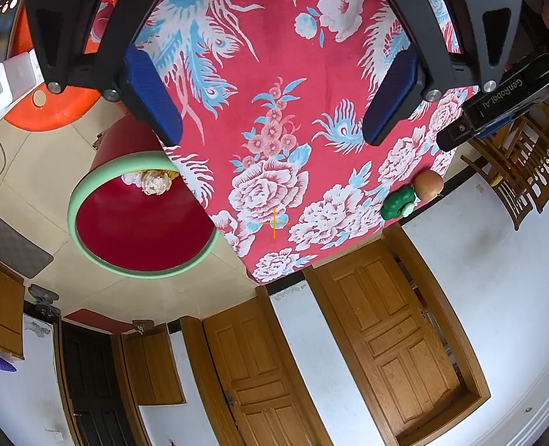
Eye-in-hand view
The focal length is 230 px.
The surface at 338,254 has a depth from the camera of 212.0 cm.
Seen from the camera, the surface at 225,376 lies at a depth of 195.8 cm.
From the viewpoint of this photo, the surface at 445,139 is 14.5 cm away.
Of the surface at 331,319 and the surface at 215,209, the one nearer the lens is the surface at 215,209.
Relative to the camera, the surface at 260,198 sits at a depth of 31.5 cm.
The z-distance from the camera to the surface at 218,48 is 14.7 cm.
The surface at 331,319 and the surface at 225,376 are 123.6 cm apart.
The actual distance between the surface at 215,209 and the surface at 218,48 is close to 19.8 cm.
